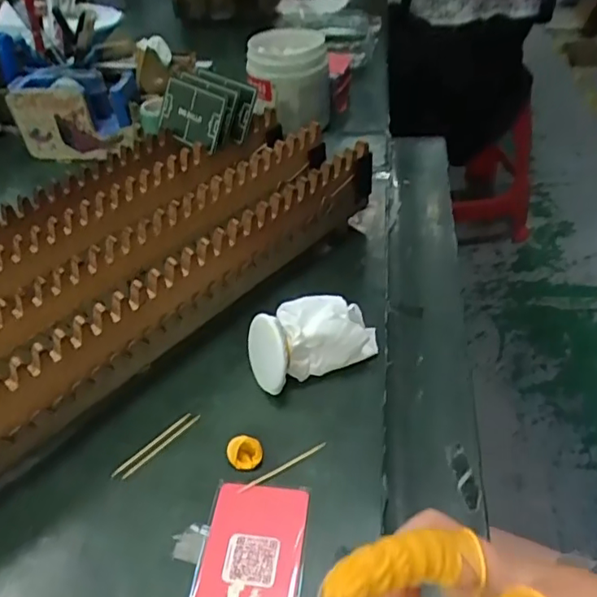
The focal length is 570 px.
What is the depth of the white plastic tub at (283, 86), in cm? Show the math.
Endpoints: (288, 27), (288, 135)
Real size: about 12.3 cm
Size in the image = 135 - 27 = 108 px
Depth = focal length * real size / size in the image = 570 * 12.3 / 108 = 64.9 cm
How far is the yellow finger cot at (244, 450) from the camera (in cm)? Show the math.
Endpoints: (226, 453), (263, 453)
Real size: about 2.3 cm
Size in the image = 263 - 226 = 37 px
Depth = focal length * real size / size in the image = 570 * 2.3 / 37 = 35.4 cm
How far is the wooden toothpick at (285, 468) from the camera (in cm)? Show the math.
Endpoints: (238, 492), (326, 444)
Real size: about 6.1 cm
Size in the image = sqrt((326 - 238)^2 + (492 - 444)^2) = 100 px
Depth = focal length * real size / size in the image = 570 * 6.1 / 100 = 34.8 cm
